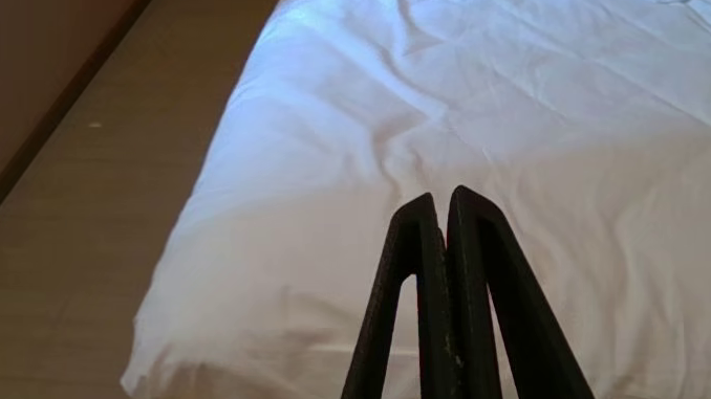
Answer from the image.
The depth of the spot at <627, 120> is 65 cm.
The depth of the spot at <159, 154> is 162 cm.
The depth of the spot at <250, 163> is 64 cm.
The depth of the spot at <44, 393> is 114 cm.
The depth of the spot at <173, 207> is 148 cm.
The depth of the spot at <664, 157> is 61 cm.
